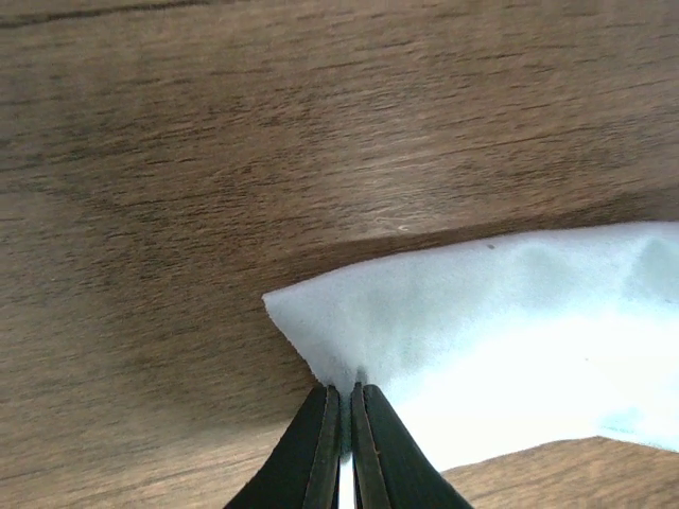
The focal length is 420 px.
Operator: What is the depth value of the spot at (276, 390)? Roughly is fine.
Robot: 10 centimetres.
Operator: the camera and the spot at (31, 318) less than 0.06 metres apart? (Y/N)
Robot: N.
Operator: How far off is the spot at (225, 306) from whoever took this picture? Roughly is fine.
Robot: 9 centimetres.
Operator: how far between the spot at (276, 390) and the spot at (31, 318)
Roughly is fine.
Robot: 5 centimetres.
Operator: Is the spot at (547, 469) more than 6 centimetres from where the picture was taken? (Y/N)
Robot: Y.
